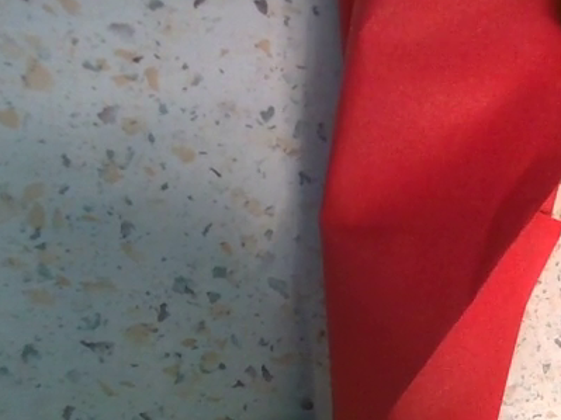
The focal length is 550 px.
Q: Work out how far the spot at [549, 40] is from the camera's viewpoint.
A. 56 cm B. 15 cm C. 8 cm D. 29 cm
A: C
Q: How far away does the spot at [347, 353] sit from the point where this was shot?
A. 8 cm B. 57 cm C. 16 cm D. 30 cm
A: A
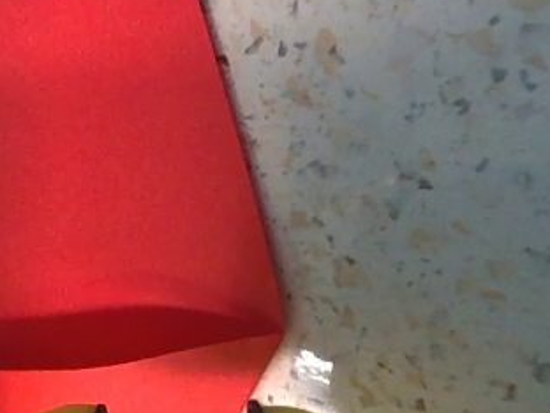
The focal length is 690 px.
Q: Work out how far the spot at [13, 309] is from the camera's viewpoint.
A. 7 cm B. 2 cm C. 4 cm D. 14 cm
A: D
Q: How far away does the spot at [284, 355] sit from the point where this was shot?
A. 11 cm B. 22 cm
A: A
